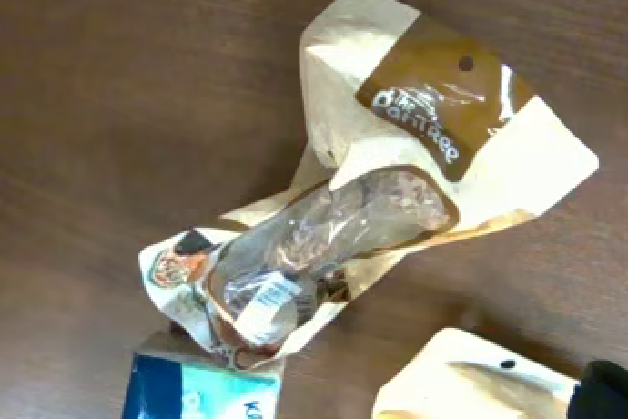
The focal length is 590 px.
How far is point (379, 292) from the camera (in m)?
0.33
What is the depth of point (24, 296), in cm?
35.0
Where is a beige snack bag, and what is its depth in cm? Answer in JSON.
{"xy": [443, 157], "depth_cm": 29.5}
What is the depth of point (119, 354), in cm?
34.5
